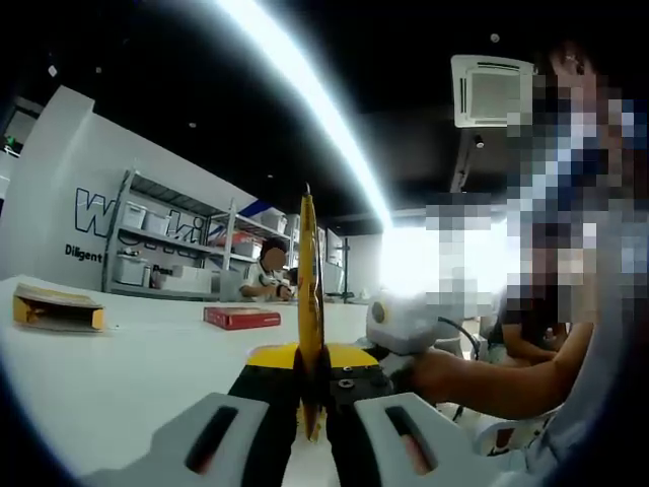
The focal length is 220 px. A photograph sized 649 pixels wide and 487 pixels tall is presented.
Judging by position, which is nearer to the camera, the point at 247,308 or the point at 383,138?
the point at 247,308

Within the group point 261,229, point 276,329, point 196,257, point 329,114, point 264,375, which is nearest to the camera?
point 264,375

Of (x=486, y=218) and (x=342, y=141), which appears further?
(x=486, y=218)

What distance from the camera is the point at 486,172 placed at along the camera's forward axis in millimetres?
2719

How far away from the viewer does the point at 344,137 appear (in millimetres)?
2210

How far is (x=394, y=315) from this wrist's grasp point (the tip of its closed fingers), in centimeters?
10.3

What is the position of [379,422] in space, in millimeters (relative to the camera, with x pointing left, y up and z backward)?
(-18, -52, -44)

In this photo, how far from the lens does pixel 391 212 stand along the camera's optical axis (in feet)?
16.003

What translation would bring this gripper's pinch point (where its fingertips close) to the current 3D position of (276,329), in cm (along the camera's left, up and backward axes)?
(13.5, -22.9, -54.1)

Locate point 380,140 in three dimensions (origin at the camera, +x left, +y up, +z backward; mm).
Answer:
(-849, 1409, -2539)

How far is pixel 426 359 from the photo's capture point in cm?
17.8

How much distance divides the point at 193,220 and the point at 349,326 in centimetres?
281.4

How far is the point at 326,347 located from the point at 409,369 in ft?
0.429

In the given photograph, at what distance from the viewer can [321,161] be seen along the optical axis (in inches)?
119.67

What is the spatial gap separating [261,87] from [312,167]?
5.377ft

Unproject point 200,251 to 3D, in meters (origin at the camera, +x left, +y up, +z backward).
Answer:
(1.549, -0.075, -2.522)

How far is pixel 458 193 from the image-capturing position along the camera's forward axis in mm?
3592

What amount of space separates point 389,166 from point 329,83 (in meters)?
1.835

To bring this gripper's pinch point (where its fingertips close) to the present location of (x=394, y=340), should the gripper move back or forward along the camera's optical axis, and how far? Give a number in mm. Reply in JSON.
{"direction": "forward", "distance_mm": 60}

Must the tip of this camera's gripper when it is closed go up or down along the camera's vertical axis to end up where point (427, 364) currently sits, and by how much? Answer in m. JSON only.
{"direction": "down", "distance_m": 0.074}

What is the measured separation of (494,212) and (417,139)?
9.811 feet

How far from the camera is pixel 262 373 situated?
75 mm

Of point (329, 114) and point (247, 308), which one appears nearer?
point (247, 308)

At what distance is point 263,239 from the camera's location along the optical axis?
392.0 centimetres

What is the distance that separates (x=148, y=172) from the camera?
201.4 centimetres

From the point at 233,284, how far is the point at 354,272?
11.928ft

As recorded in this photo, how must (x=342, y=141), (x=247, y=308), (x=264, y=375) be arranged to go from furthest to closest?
1. (x=342, y=141)
2. (x=247, y=308)
3. (x=264, y=375)
